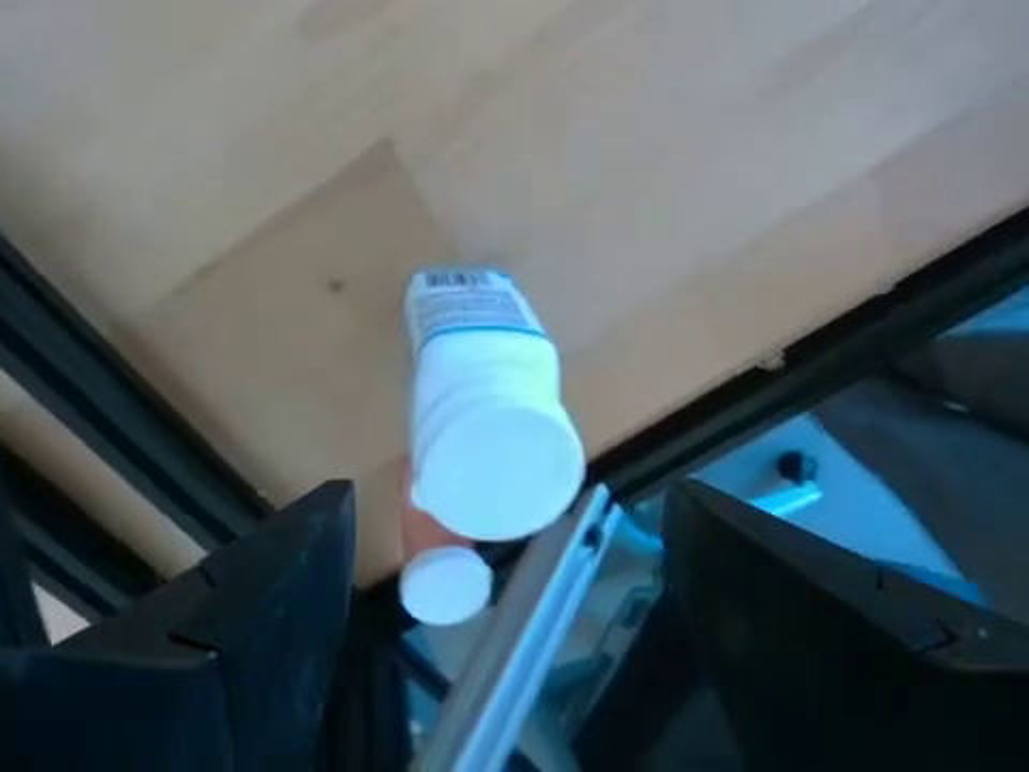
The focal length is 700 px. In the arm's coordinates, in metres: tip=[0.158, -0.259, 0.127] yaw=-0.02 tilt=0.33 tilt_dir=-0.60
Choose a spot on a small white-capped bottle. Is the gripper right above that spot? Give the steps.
Small white-capped bottle: at (444, 584)
Spot straight below the gripper: (352, 252)
Offset right in the picture ~ 0.012 m
Offset up in the picture ~ -0.084 m
Picture right, in the arm's axes = (cos(yaw), sin(yaw)) = (cos(-0.02), sin(-0.02)) = (1.000, -0.020)
Picture up, in the arm's axes = (-sin(yaw), cos(yaw)) = (0.020, 1.000)
Move = offset right * picture right + offset up * picture up = 0.012 * (1.000, -0.020) + (-0.084) * (0.020, 1.000) = (0.010, -0.084) m
Goal = tip + move = (0.158, -0.259) + (0.010, -0.084) = (0.168, -0.343) m
Distance to move = sqrt(0.010**2 + (-0.084)**2) = 0.085 m
Lined up (within 0.02 m)? 0.085 >= 0.02, so no
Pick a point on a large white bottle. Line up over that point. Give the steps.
Large white bottle: at (483, 408)
Spot straight below the gripper: (352, 252)
Offset right in the picture ~ 0.015 m
Offset up in the picture ~ -0.012 m
Picture right, in the arm's axes = (cos(yaw), sin(yaw)) = (cos(-0.02), sin(-0.02)) = (1.000, -0.020)
Picture up, in the arm's axes = (-sin(yaw), cos(yaw)) = (0.020, 1.000)
Move = offset right * picture right + offset up * picture up = 0.015 * (1.000, -0.020) + (-0.012) * (0.020, 1.000) = (0.015, -0.012) m
Goal = tip + move = (0.158, -0.259) + (0.015, -0.012) = (0.173, -0.271) m
Distance to move = sqrt(0.015**2 + (-0.012)**2) = 0.019 m
Lined up before moving (within 0.02 m)? 0.019 < 0.02, so yes
